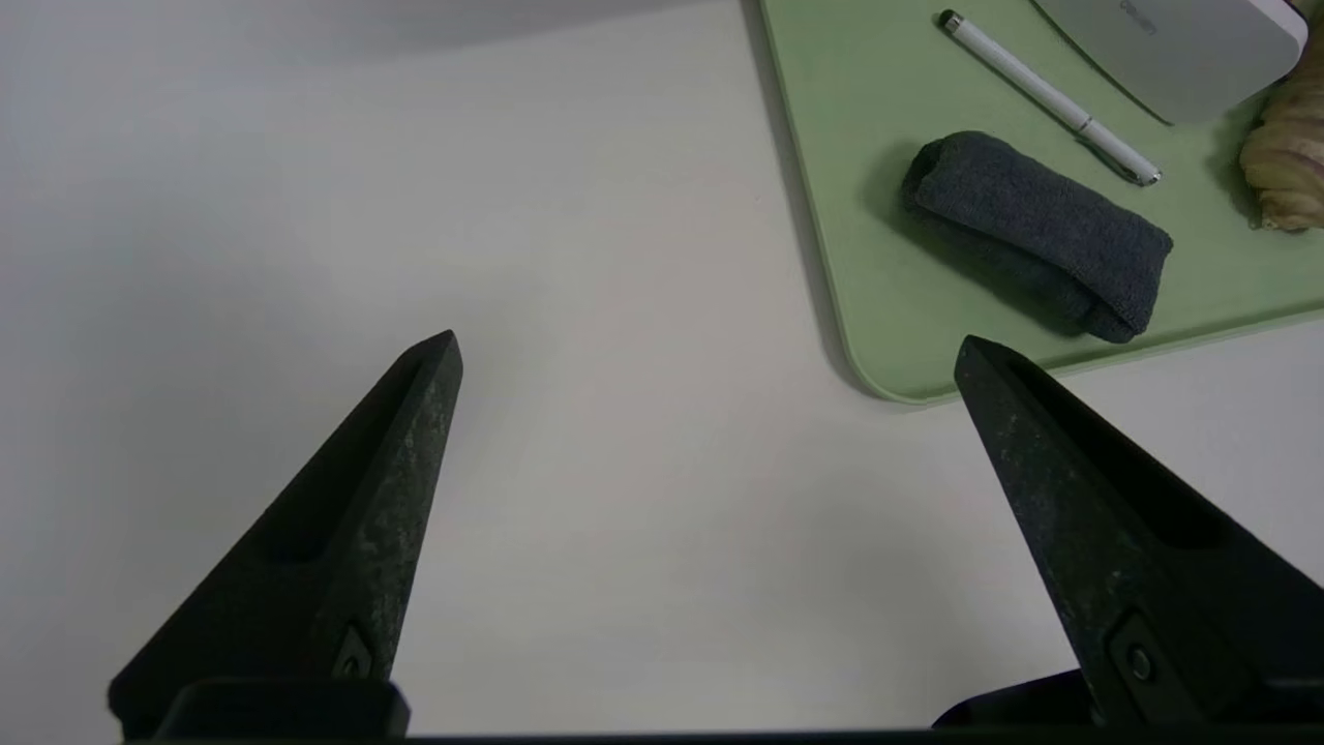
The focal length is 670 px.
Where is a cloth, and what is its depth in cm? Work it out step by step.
Location: (1034, 233)
Endpoints: (910, 164), (1155, 298)
Size in pixels = √((1155 - 910)² + (298 - 164)²) = 279 px
True size ≈ 12.5 cm
Depth = focal length · true size / size in pixels = 670 · 12.5 / 279 = 30.0 cm
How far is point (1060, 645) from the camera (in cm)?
32.1
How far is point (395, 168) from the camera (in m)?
0.33
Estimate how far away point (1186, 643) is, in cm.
6.8
